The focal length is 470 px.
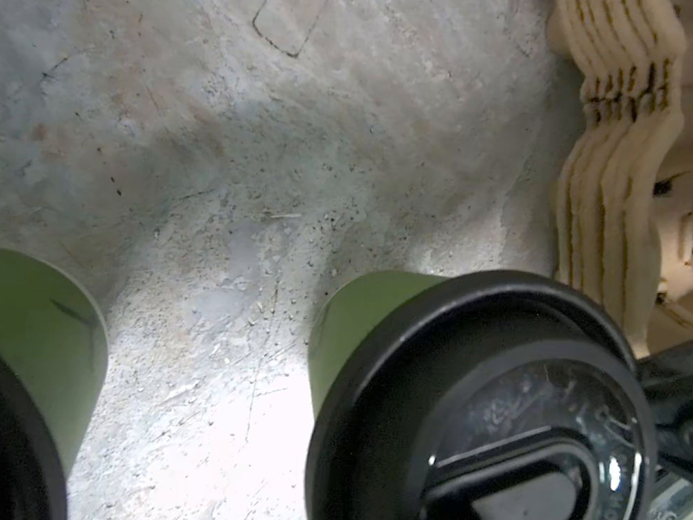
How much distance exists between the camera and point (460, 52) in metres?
0.204

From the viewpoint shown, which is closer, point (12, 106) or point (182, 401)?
point (12, 106)

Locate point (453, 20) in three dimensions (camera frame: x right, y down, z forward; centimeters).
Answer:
(4.6, -9.4, 20.1)

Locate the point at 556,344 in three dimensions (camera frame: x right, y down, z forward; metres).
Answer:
(0.042, 0.016, 0.087)

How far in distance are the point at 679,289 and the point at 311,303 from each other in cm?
16.8

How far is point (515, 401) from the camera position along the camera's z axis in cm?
8.9

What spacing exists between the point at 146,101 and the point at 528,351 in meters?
0.157

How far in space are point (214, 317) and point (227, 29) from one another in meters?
0.100

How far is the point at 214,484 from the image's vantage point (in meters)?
0.203

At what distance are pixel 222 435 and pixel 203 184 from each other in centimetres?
9.4

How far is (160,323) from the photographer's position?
192 millimetres

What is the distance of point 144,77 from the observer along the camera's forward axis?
0.599 feet

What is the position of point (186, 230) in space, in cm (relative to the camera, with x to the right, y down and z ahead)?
(-5.8, -0.9, 19.1)

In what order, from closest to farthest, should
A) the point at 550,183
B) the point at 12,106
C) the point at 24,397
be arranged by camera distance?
the point at 24,397
the point at 12,106
the point at 550,183

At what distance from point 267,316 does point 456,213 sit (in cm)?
9.2

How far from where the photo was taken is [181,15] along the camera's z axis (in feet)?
0.599

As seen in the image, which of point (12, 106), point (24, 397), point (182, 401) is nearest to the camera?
point (24, 397)

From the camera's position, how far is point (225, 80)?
188mm

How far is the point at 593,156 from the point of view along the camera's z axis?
16.1cm

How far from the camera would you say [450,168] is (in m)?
0.209

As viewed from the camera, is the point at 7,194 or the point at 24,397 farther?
the point at 7,194

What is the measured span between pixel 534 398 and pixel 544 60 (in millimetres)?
173
